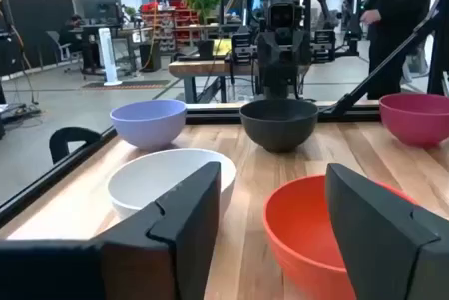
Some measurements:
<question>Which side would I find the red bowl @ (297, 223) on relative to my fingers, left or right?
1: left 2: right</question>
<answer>2</answer>
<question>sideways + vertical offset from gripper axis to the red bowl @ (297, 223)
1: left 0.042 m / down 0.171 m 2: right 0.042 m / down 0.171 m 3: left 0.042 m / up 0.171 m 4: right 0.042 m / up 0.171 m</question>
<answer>2</answer>
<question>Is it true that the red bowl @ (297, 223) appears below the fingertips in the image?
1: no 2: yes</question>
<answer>2</answer>
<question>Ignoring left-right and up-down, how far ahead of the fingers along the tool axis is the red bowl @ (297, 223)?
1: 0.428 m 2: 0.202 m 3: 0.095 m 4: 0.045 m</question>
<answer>2</answer>
